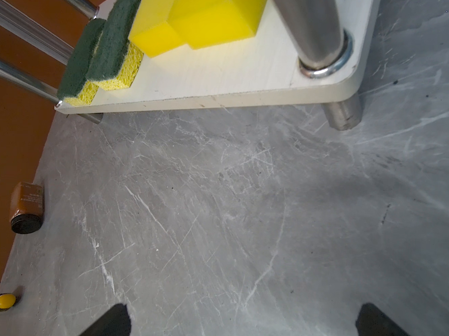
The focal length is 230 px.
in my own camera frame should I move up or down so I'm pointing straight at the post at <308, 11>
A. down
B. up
B.
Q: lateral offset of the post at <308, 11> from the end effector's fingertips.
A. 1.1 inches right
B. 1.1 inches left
A.
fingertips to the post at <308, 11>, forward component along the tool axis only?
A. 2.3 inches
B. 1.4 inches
A.
